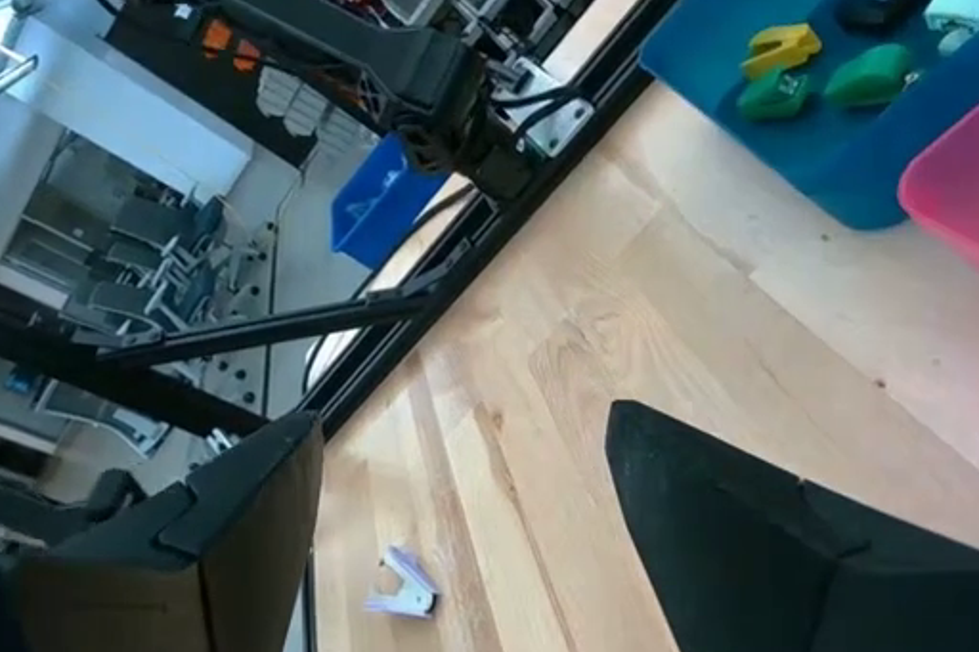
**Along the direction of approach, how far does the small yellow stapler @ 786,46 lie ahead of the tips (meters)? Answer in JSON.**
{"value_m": 0.296}

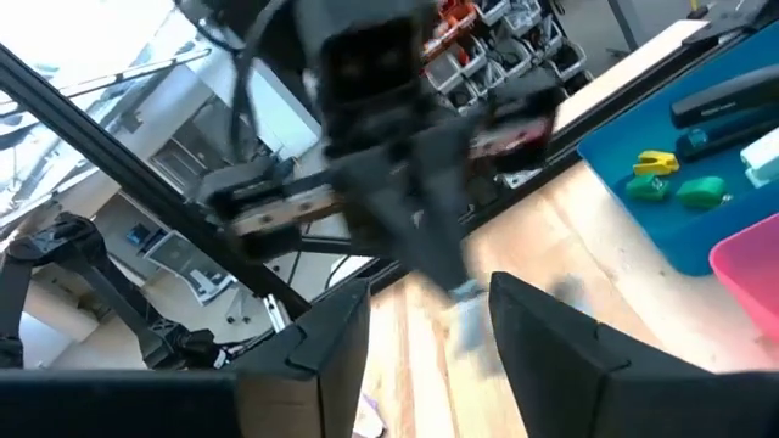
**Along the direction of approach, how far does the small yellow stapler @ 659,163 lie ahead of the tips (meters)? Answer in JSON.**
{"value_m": 0.304}

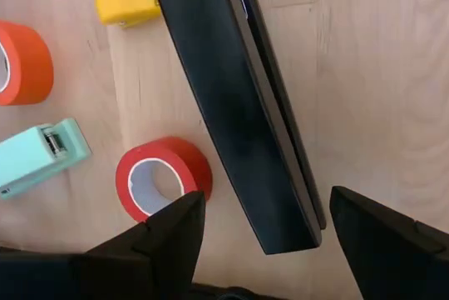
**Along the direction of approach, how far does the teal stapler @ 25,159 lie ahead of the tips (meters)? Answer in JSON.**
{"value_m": 0.075}

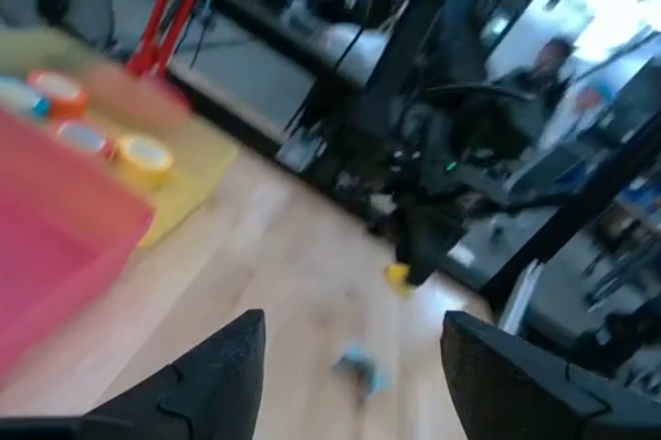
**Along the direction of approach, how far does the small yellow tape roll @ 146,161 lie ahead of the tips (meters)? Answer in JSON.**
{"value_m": 0.382}

